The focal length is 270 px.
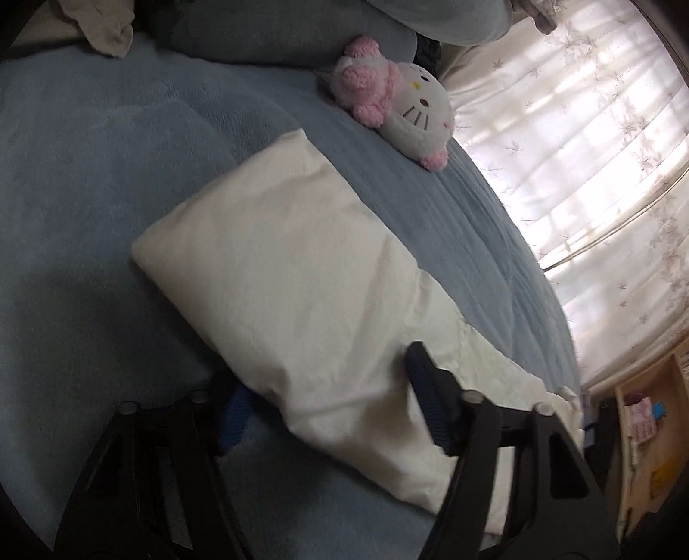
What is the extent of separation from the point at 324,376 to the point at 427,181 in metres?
0.373

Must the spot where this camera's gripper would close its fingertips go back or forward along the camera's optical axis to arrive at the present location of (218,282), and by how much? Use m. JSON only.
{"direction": "back", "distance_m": 0.032}

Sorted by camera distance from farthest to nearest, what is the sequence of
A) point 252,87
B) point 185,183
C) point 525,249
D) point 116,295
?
point 525,249, point 252,87, point 185,183, point 116,295

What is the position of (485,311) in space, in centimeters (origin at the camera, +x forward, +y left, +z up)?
(31.6, -19.3, -4.7)

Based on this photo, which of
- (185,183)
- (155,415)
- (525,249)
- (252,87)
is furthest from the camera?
(525,249)

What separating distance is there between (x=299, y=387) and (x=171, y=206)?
0.386 feet

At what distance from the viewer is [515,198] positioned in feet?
3.779

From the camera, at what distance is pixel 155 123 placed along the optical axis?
136mm

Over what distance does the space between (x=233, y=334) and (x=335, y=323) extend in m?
0.046

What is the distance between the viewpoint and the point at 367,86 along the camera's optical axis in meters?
0.331

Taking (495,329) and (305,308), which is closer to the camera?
(305,308)

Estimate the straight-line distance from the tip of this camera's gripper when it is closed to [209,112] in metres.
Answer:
0.212

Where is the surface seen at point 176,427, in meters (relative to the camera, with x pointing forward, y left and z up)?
(0.058, 0.049, -0.045)

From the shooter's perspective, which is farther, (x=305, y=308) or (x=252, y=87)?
(x=252, y=87)

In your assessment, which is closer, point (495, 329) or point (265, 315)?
point (265, 315)

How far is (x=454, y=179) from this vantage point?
0.522 m

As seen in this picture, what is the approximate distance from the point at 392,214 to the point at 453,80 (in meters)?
1.308

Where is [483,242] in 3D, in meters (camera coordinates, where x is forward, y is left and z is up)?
(0.442, -0.265, 0.063)

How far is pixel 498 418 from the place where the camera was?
6.5 centimetres

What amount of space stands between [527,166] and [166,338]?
1.533 m

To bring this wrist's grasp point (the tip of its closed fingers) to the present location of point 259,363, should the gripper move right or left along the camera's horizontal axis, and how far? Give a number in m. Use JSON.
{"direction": "left", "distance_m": 0.033}

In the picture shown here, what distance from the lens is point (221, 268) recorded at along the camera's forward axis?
0.329ft

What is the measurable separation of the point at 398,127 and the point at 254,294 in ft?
1.261

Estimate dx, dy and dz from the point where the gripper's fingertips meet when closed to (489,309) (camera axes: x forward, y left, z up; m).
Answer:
(0.198, -0.208, -0.011)

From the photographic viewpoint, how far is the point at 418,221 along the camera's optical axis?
29.4 centimetres

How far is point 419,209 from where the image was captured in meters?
0.311

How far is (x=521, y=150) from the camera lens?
1023mm
